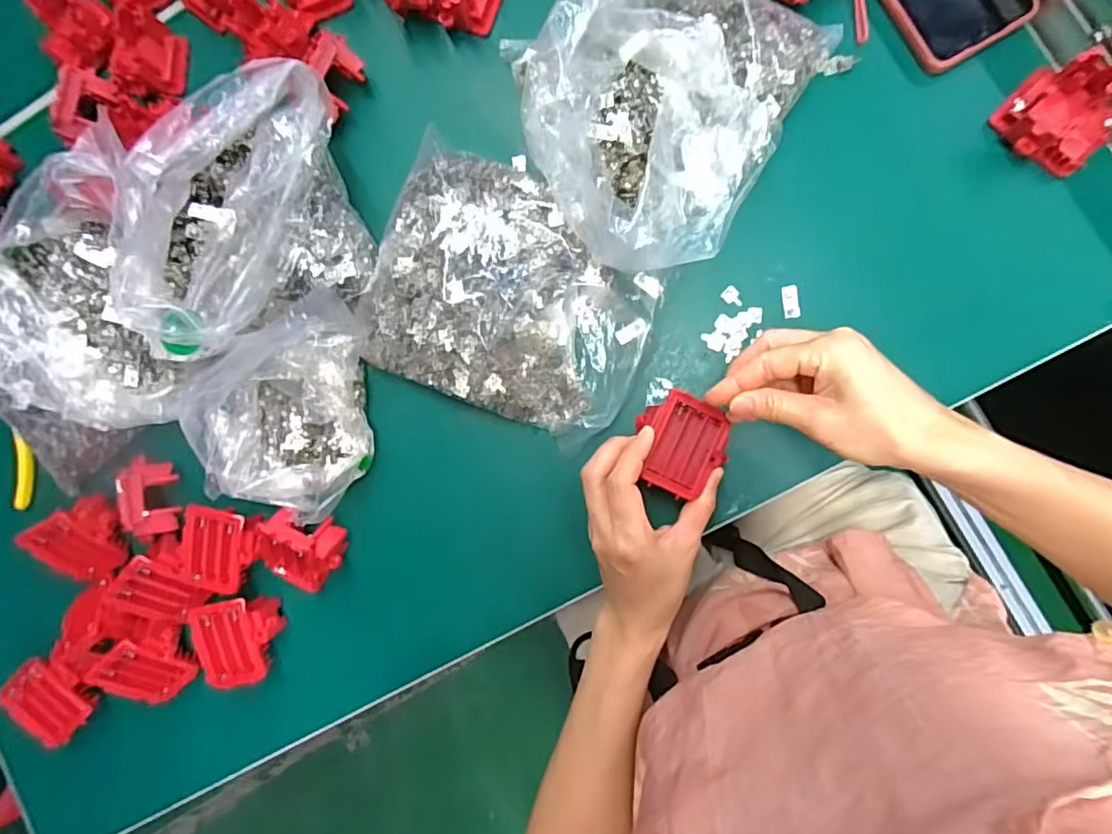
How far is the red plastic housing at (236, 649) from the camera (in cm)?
45.6
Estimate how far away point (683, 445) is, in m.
0.389
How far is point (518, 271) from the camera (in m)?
0.399
